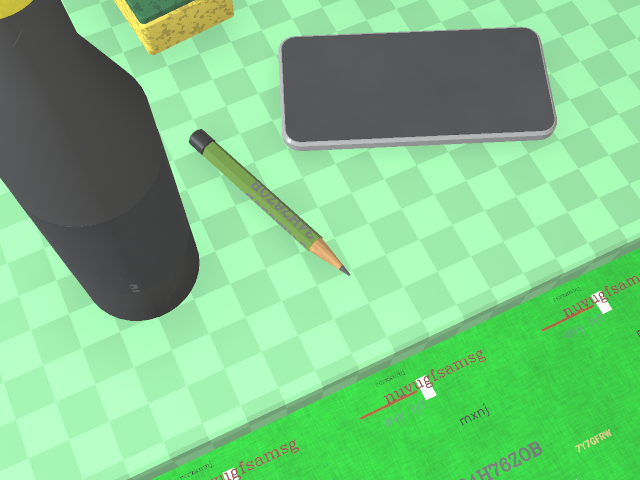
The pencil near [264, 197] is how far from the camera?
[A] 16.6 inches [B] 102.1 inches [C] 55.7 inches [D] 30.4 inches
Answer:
A
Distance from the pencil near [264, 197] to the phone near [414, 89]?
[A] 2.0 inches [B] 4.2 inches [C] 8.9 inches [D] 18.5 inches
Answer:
B
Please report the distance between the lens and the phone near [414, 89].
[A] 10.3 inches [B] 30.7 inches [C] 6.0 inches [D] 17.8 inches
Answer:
D
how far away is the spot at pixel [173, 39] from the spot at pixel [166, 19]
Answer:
0.7 inches
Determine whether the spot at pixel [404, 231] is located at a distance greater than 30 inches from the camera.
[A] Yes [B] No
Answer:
B
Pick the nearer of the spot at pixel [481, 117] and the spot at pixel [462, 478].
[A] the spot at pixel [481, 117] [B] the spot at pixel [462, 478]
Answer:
A
